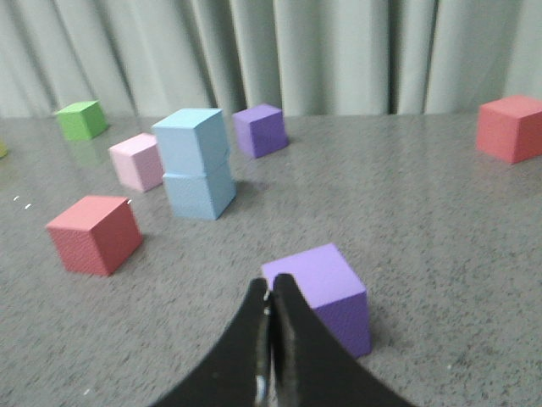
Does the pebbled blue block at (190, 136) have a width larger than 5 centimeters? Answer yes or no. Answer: Yes.
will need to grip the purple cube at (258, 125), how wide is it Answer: 7.7 centimeters.
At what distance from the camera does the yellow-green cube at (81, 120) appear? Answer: 83.4 centimeters.
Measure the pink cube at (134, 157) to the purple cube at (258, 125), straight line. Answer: 18.6 centimeters.
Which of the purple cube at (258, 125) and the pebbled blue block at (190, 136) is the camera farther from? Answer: The purple cube.
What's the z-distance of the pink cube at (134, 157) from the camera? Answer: 58.1 centimeters.
